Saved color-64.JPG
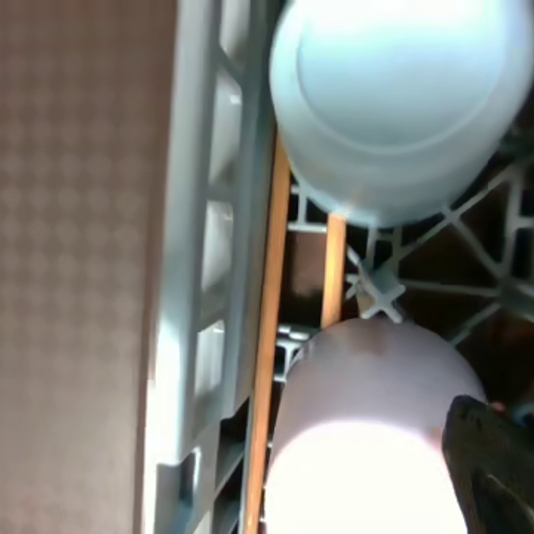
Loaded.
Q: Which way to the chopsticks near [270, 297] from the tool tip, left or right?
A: right
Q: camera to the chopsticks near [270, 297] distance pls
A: about 20.5 cm
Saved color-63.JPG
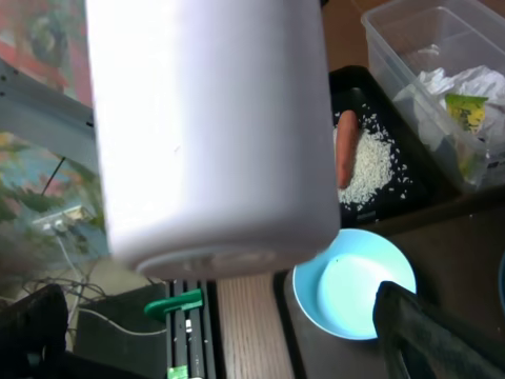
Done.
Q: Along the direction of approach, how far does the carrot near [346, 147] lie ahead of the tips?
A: about 39.4 cm
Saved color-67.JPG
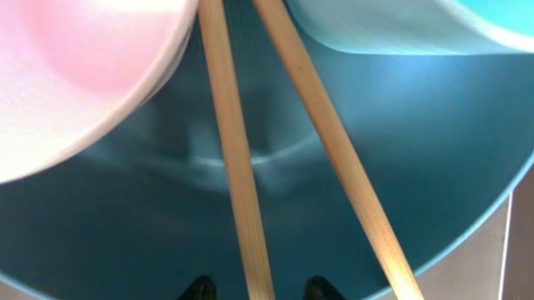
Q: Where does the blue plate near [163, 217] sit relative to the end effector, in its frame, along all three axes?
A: 3.4 cm to the left, 0.5 cm up, 3.2 cm forward
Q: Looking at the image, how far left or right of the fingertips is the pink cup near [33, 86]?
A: 3.1 cm to the left
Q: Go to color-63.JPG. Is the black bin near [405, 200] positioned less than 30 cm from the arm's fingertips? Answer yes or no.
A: no
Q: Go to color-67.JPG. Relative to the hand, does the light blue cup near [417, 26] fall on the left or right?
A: right
